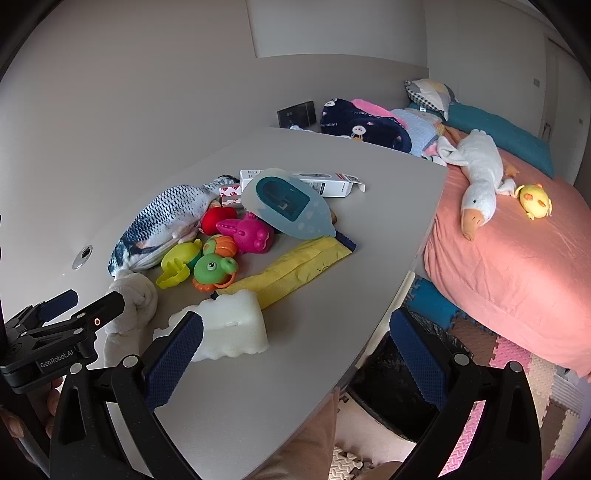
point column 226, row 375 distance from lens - 0.166m
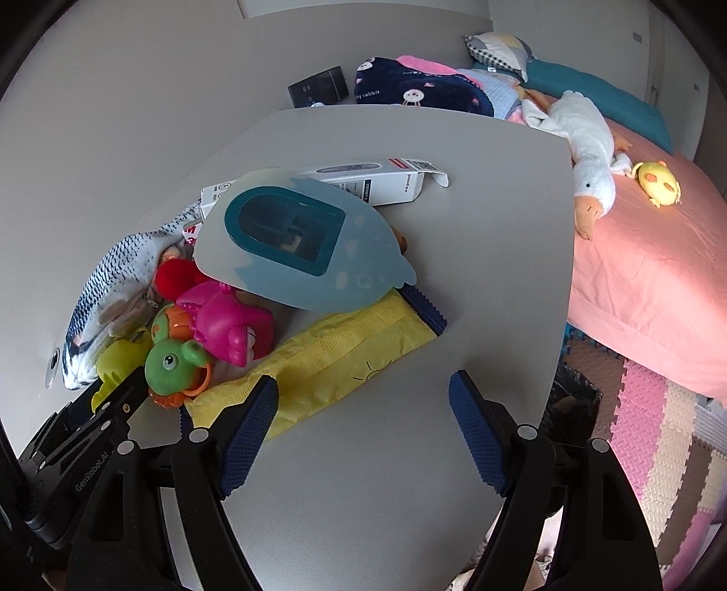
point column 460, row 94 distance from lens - 0.397m
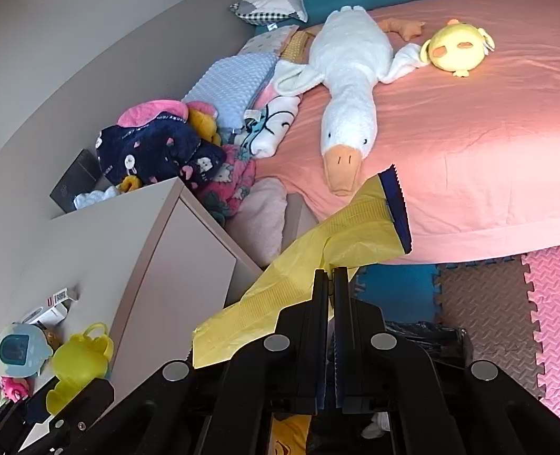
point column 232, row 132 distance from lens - 0.845m
